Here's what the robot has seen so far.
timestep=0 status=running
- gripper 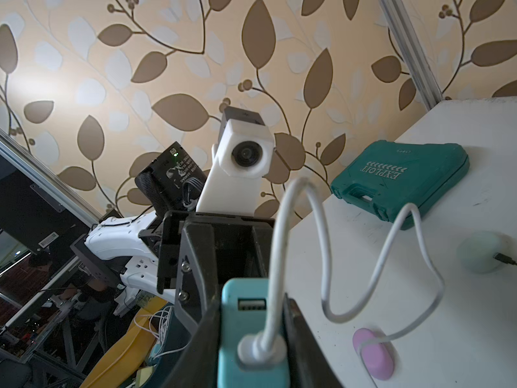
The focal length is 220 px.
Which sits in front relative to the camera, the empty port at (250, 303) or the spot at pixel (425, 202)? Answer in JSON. {"value": "empty port at (250, 303)"}
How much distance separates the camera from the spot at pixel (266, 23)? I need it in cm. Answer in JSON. {"value_cm": 57.7}
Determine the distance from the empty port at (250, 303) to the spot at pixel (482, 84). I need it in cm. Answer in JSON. {"value_cm": 79.3}
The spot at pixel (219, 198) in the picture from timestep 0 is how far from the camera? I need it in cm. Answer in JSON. {"value_cm": 19.0}
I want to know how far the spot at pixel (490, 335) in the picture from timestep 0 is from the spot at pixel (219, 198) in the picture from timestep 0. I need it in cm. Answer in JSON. {"value_cm": 36.1}
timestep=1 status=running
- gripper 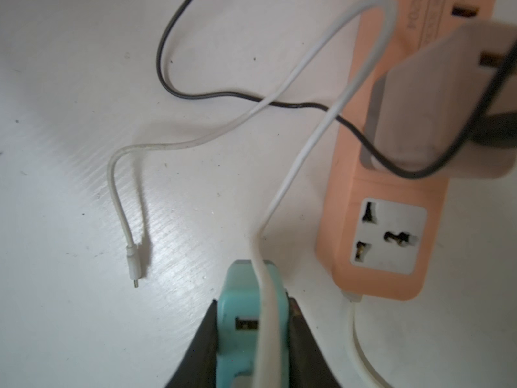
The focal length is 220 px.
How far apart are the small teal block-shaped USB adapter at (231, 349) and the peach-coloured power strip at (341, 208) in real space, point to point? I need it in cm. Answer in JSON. {"value_cm": 7.8}
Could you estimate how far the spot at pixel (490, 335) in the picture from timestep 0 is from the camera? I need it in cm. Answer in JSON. {"value_cm": 27.8}
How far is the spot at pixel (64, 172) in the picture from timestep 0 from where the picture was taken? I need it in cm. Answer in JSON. {"value_cm": 60.2}
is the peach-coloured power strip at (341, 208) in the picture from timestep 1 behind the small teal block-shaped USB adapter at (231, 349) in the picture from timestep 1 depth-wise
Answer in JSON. {"value": true}
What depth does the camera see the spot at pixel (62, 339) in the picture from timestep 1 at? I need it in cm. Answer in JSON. {"value_cm": 14.7}
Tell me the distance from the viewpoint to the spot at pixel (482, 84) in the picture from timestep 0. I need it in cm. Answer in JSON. {"value_cm": 56.5}
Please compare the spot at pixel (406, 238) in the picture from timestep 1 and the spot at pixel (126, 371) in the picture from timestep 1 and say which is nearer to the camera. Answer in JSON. {"value": "spot at pixel (406, 238) in the picture from timestep 1"}
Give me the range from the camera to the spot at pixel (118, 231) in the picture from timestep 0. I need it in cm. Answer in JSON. {"value_cm": 33.8}
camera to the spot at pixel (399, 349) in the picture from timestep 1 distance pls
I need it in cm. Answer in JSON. {"value_cm": 15.9}
